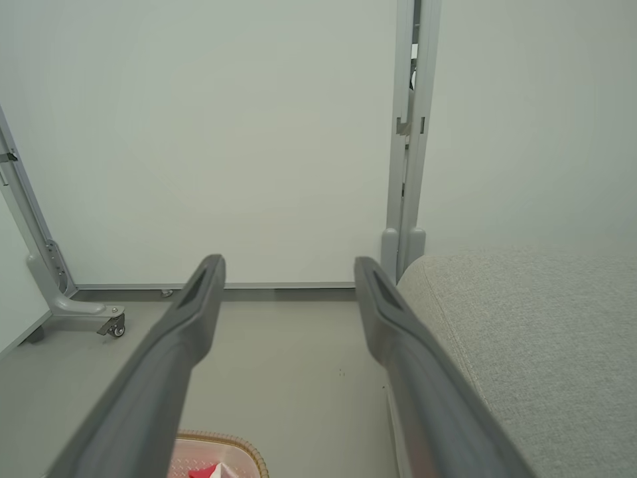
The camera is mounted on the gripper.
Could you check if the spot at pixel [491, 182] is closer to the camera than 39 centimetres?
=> nope
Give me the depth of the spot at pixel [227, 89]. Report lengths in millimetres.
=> 701 millimetres
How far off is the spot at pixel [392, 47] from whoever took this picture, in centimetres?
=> 67.9 centimetres
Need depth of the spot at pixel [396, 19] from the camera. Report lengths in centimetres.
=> 65.8 centimetres
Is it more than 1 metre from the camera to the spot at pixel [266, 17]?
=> nope
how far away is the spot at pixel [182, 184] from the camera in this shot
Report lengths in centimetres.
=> 79.1 centimetres
